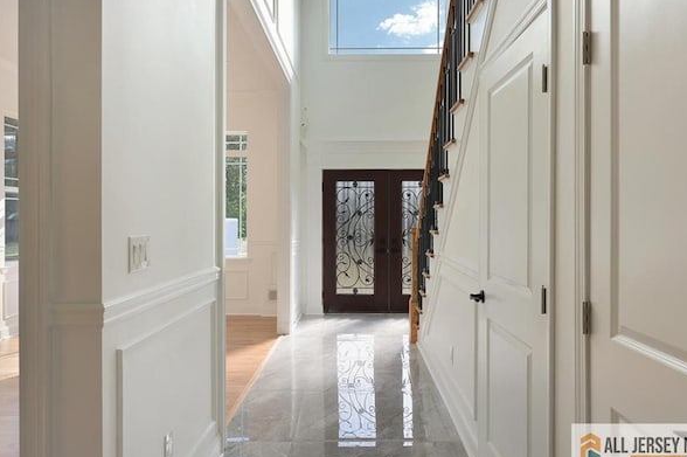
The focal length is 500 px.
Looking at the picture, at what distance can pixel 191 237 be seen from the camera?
7.71ft

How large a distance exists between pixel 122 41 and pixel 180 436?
5.36 ft

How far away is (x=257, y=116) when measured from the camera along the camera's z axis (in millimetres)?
6804

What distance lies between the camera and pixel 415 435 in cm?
300

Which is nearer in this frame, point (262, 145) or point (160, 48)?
point (160, 48)

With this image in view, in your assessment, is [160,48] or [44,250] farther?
[160,48]

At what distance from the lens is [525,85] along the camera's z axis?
196 centimetres

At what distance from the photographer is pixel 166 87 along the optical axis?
2.03 meters

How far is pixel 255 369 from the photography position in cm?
436

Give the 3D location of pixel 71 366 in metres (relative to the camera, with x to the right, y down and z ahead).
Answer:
(-0.82, 0.42, 1.51)

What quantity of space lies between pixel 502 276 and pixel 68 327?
1.69 m

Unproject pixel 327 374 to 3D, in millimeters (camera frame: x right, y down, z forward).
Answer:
(-133, 1235, 4208)

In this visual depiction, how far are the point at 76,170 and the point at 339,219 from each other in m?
5.59

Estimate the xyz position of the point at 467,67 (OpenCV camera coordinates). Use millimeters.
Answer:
(748, -969, 2969)

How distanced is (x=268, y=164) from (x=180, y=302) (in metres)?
4.80

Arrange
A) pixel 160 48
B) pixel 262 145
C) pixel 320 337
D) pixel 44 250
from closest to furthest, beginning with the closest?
pixel 44 250, pixel 160 48, pixel 320 337, pixel 262 145

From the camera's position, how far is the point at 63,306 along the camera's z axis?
1479mm

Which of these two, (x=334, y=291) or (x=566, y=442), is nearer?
(x=566, y=442)

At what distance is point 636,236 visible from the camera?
1230 mm

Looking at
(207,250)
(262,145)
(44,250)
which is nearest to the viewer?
(44,250)

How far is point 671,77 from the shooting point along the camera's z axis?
110 centimetres

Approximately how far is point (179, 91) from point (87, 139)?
2.52 ft

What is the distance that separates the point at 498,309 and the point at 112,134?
5.65 ft
